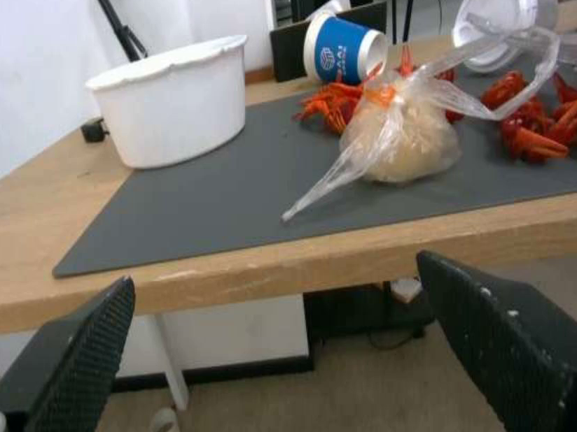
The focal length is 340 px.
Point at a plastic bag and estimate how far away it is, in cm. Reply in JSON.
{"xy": [388, 146], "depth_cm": 24.8}
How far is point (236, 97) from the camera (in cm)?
45.5
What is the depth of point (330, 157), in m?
0.347
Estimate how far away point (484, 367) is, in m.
0.089
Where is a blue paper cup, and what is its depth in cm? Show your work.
Position in the image: (344, 50)
Opposite edges: (305, 42), (386, 56)
Span in pixels = sqrt((386 - 305)^2 + (56 - 42)^2) = 82 px
Real span: about 13.1 cm
Distance from the camera = focal length * real span / span in pixels = 340 * 13.1 / 82 = 54.3 cm
